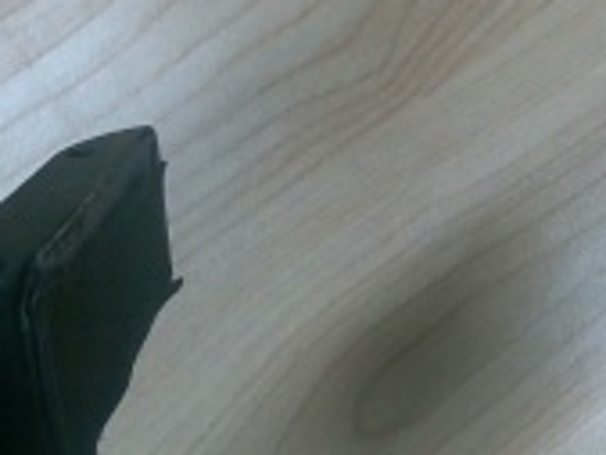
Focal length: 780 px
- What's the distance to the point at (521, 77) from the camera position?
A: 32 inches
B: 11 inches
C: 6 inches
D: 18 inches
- C: 6 inches
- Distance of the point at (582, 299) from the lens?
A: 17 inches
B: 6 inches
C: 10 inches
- B: 6 inches
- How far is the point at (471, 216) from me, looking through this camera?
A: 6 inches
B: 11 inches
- A: 6 inches
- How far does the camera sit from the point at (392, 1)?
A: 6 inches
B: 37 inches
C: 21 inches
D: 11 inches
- A: 6 inches
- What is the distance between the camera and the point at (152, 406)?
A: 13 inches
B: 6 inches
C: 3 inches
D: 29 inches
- B: 6 inches
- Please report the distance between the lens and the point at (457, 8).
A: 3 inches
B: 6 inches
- B: 6 inches
